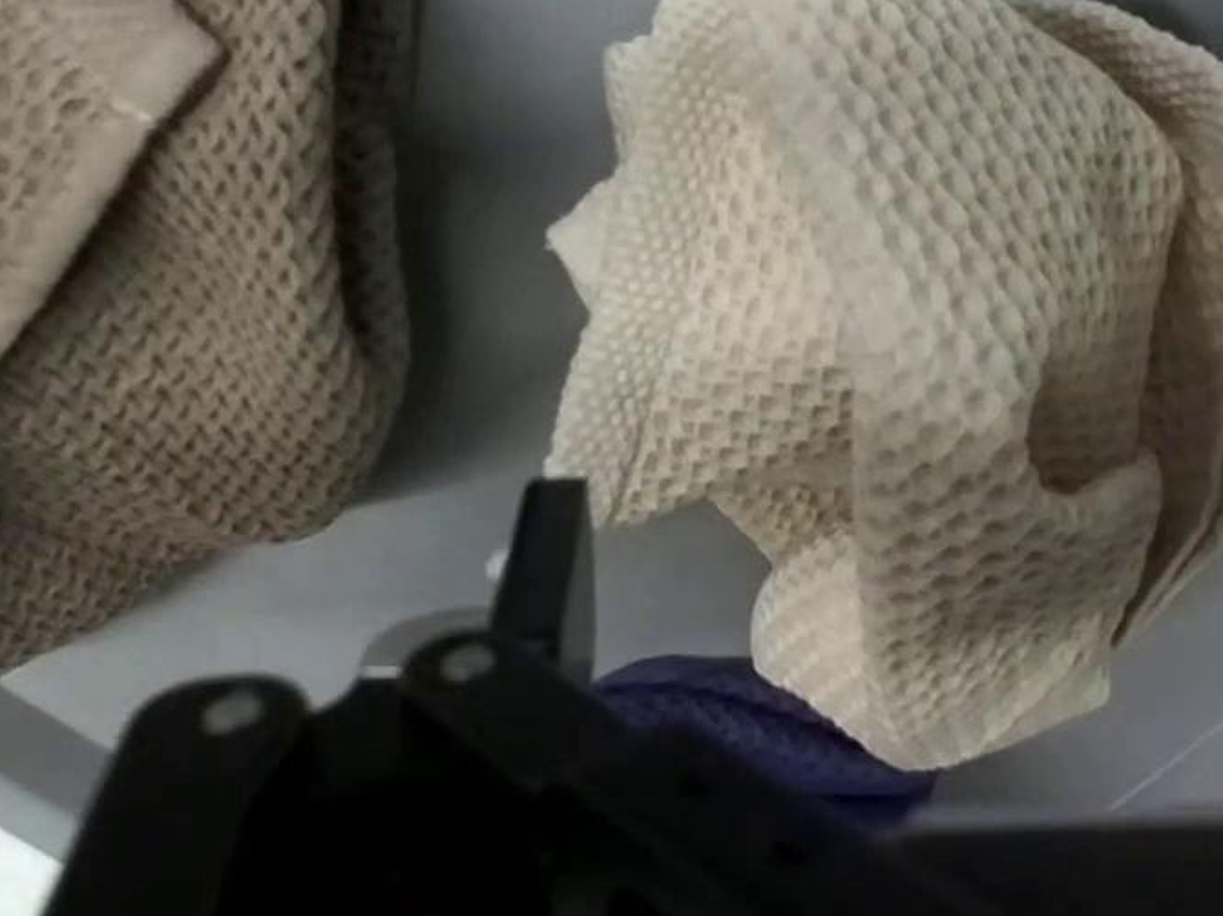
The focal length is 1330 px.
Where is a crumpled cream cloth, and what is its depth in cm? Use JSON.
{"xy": [924, 263], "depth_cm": 18.4}
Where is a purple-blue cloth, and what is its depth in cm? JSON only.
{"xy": [780, 719], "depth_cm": 28.7}
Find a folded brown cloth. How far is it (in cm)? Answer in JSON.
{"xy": [66, 241], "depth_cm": 20.2}
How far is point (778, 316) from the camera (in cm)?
22.2
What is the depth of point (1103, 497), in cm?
20.2
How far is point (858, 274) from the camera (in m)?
0.187
